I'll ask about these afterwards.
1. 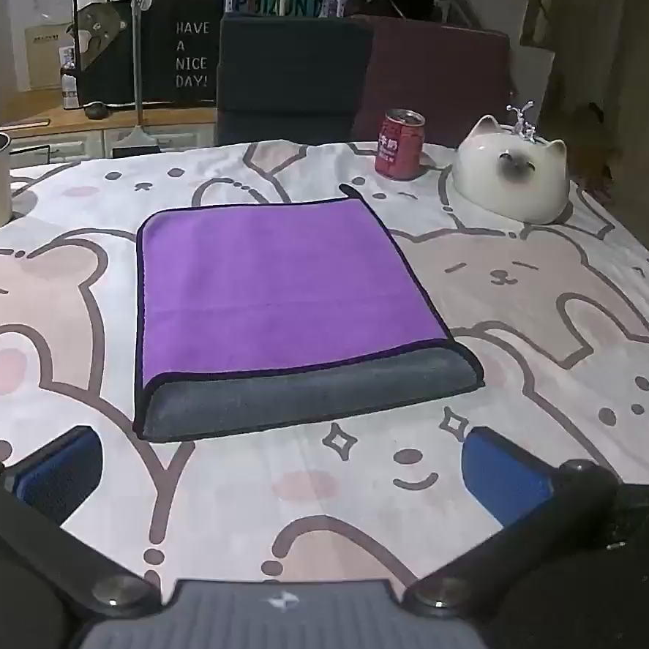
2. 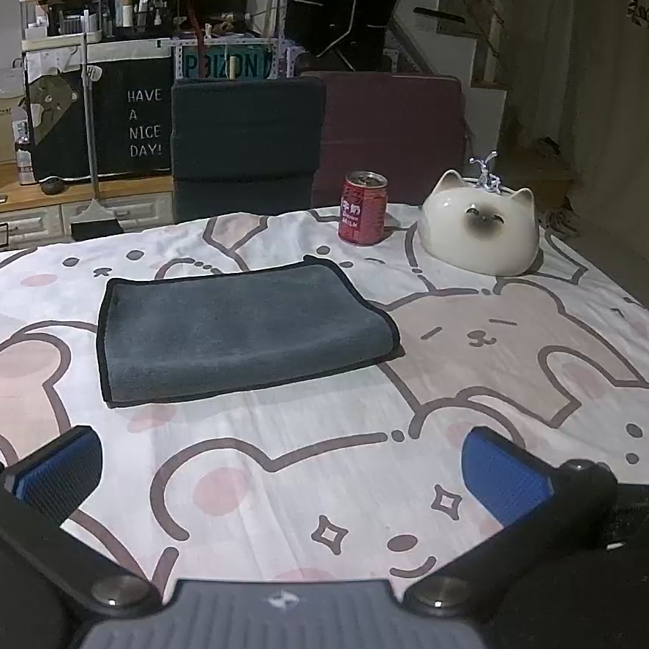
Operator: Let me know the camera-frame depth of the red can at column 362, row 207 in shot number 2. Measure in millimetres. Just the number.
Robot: 727
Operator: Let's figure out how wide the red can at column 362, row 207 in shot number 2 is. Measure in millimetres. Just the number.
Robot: 64
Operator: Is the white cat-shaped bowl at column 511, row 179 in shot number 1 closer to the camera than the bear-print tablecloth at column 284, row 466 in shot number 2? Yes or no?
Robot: No
